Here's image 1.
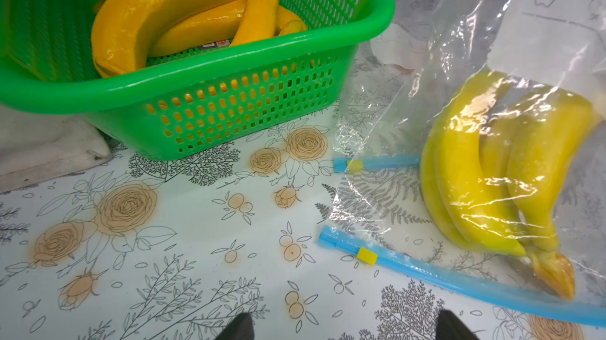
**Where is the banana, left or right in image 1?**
right

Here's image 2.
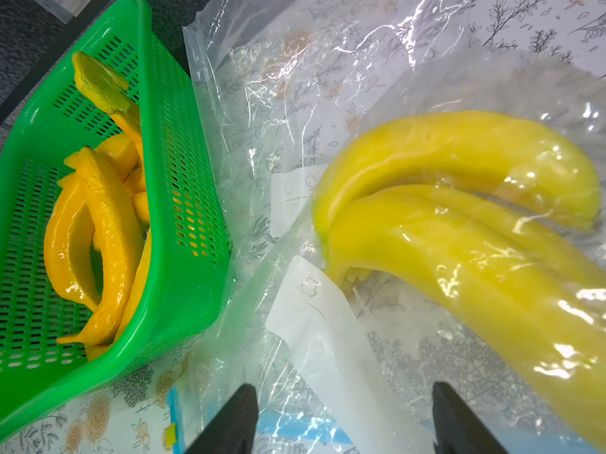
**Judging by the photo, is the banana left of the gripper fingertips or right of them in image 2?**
right

